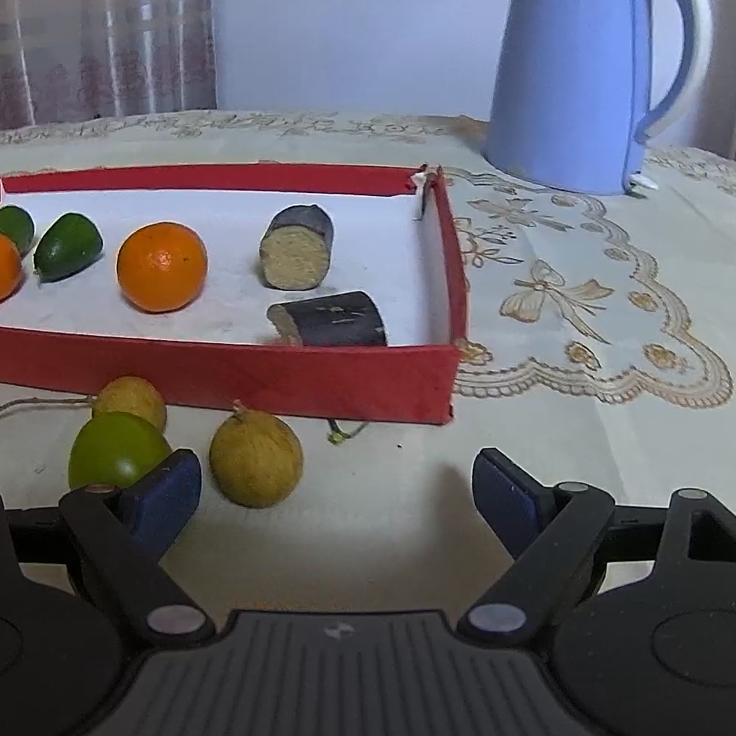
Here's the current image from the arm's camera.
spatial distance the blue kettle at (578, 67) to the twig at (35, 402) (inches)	17
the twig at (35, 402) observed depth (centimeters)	19
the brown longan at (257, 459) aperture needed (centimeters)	3
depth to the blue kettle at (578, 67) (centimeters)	38
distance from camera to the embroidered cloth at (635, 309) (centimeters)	27
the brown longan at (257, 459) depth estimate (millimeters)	154
